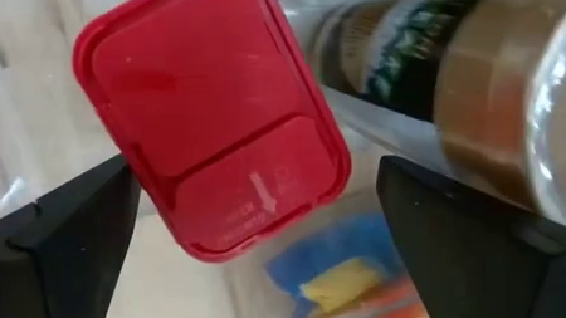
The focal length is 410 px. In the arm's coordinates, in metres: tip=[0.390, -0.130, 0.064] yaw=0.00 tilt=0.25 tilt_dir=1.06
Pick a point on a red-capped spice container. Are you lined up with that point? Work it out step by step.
Red-capped spice container: pixel (213, 106)
Going straight down, the gripper lands at: (263, 170)
Error right in the picture ≈ -0.015 m
Error up in the picture ≈ 0.020 m
Picture right, in the arm's axes = (cos(yaw), sin(yaw)) = (cos(0.00), sin(0.00)) = (1.000, 0.000)
Picture up, in the arm's axes = (-sin(yaw), cos(yaw)) = (0.000, 1.000)
Move = error right × picture right + error up × picture up = -0.015 × (1.000, 0.000) + 0.020 × (0.000, 1.000) = (-0.015, 0.020) m
Goal = tip + move = (0.390, -0.130) + (-0.015, 0.020) = (0.375, -0.110) m
Distance to move = √((-0.015)² + 0.020²) = 0.025 m
Lined up (within 0.02 m)? 0.025 ≥ 0.02, so no
